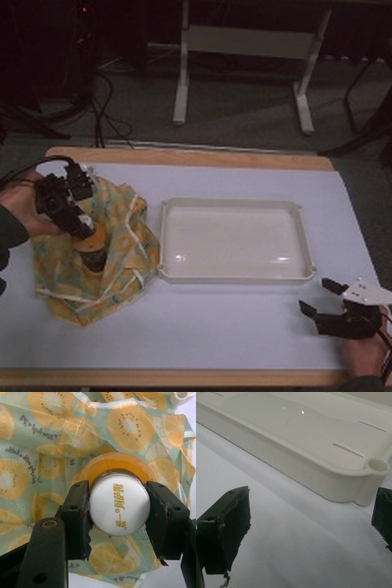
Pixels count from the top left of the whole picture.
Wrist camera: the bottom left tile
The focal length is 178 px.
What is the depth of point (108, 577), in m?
0.209
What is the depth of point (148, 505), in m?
0.093
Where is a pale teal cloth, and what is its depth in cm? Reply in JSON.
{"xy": [5, 470], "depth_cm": 18.1}
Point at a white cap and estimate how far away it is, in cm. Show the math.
Location: (120, 510)
Edge pixels: (120, 473), (120, 535)
Apparent size = 535 - 473 = 62 px
Physical size ≈ 3.3 cm
Distance = focal length * physical size / apparent size = 178 * 3.3 / 62 = 9.5 cm
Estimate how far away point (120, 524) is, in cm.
9.4
